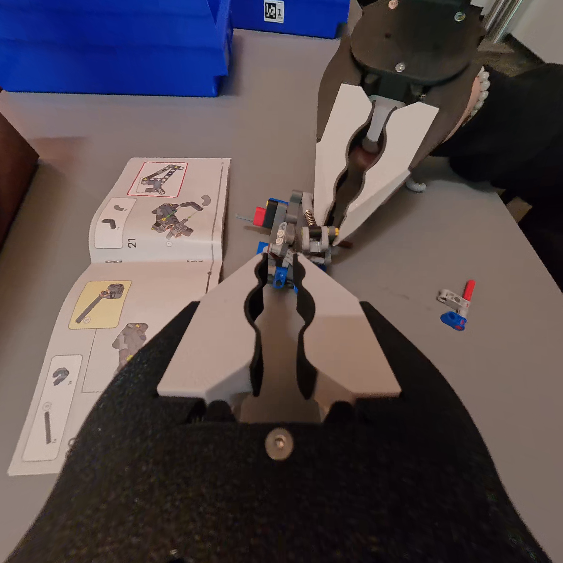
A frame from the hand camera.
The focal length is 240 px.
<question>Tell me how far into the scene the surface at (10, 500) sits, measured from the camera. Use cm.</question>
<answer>12.2 centimeters</answer>
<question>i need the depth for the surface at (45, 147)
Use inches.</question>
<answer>9.9 inches</answer>
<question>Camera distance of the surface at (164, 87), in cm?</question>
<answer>30.3 centimeters</answer>
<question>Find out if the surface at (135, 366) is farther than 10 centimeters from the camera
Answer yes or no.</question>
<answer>no</answer>
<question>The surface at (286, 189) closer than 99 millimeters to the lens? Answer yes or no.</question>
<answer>no</answer>
